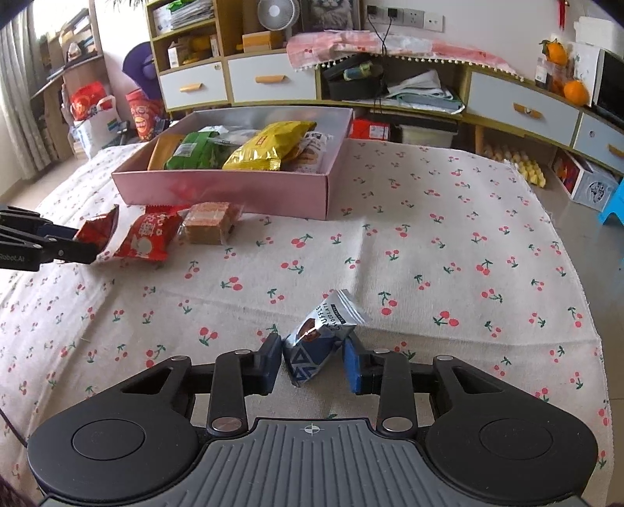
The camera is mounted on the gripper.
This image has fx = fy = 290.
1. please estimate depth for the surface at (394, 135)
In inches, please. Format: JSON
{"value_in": 40.7}
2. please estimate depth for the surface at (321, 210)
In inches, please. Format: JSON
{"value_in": 9.8}
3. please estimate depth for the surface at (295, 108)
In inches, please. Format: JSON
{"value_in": 14.4}
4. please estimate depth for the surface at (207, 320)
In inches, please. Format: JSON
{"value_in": 7.4}
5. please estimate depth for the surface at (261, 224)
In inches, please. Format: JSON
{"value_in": 10.1}
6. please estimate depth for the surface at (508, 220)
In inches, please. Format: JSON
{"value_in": 9.2}
